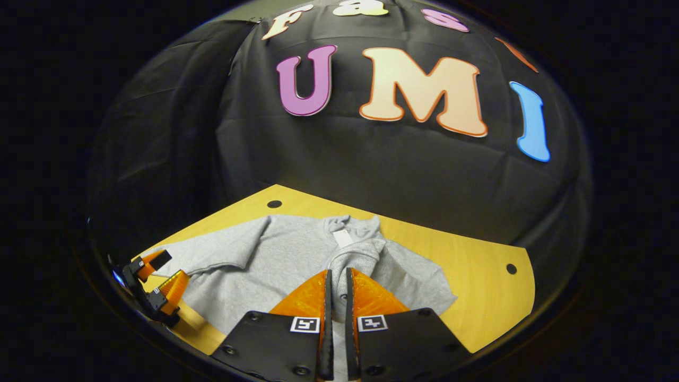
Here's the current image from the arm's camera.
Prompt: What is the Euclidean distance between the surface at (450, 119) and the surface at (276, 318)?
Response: 51.6 centimetres.

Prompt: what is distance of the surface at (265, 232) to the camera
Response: 42.7 centimetres.

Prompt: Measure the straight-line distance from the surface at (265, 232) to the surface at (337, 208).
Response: 27.3 centimetres.

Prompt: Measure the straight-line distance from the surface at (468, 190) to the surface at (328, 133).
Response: 47.8 centimetres.

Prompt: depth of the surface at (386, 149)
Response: 46.0 centimetres.

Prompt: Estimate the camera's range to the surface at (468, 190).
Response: 39.0 centimetres.

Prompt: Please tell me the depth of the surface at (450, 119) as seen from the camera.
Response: 33.3 centimetres.

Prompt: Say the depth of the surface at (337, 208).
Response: 60.6 centimetres.

